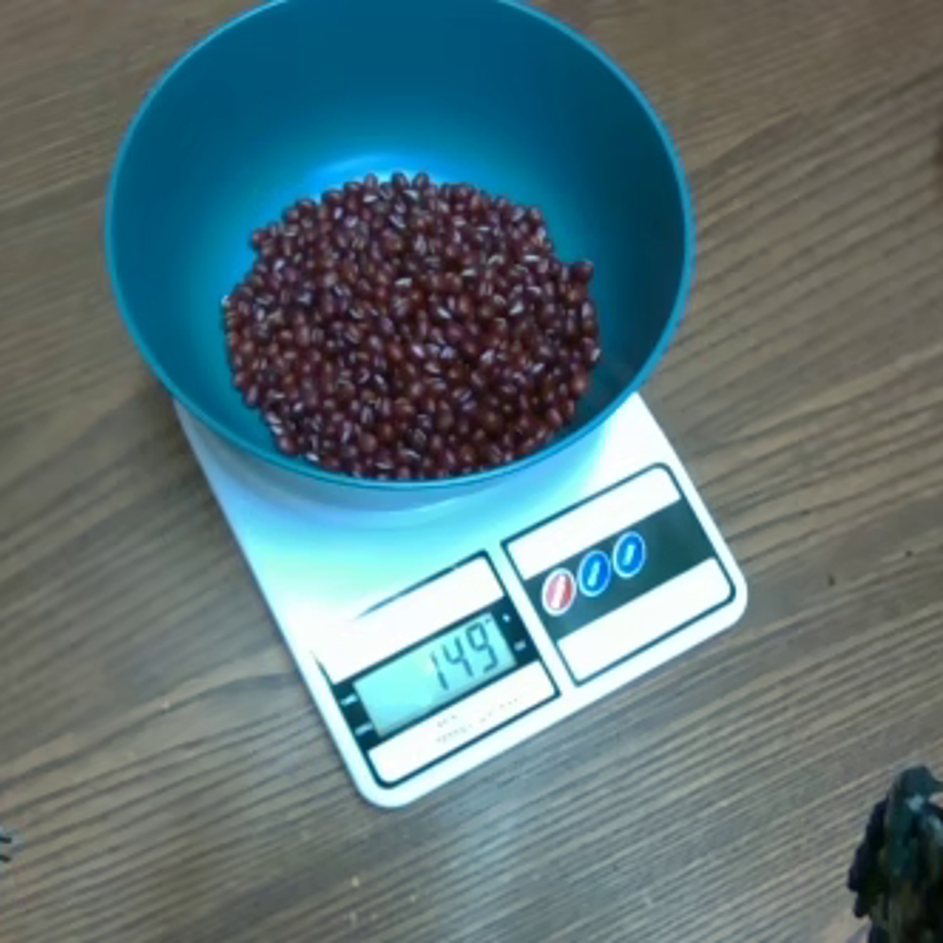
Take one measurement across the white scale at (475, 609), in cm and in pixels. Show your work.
Physical size ≈ 15.2 cm
Opposite edges: (276, 615), (654, 425)
Apparent size = √((654 - 276)² + (615 - 425)²) = 423 px
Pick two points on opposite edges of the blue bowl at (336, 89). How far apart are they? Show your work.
Physical size ≈ 16.8 cm
Opposite edges: (109, 245), (691, 245)
Apparent size = 691 - 109 = 582 px
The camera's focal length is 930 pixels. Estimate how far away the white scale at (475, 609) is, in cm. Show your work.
Distance = focal length × physical size / apparent size = 930 × 15.2 / 423 = 33.4 cm
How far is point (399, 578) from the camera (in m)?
0.317
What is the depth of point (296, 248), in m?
0.324
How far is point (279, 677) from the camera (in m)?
0.328
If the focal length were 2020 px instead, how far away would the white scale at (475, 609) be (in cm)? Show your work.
Distance = focal length × physical size / apparent size = 2020 × 15.2 / 423 = 72.6 cm
